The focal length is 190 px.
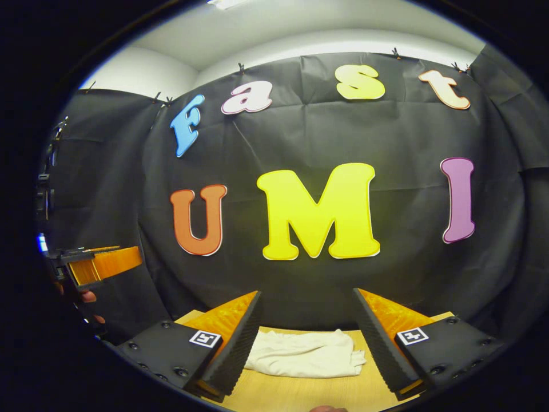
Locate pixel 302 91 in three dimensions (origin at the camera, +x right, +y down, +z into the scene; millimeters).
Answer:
(82, -497, 571)

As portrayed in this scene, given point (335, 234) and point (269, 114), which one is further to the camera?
point (269, 114)

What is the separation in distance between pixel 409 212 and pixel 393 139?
0.26 metres

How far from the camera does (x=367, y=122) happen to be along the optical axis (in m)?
0.48

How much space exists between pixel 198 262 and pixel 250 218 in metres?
0.32

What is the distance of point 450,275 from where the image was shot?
33.8 cm

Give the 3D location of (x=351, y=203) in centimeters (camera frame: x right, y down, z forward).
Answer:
(21.2, -0.7, 47.2)

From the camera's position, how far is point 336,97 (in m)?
0.53

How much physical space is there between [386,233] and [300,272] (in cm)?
28.5

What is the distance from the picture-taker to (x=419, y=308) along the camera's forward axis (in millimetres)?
371

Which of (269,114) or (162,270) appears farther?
(162,270)

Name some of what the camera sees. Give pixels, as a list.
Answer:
- garment [304,354]

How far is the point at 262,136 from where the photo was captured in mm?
597

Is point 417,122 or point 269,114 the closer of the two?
point 417,122

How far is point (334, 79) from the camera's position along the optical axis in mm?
534

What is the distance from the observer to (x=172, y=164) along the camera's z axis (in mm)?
743

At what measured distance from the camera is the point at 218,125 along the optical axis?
2.175 feet

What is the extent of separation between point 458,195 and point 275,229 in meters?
0.60
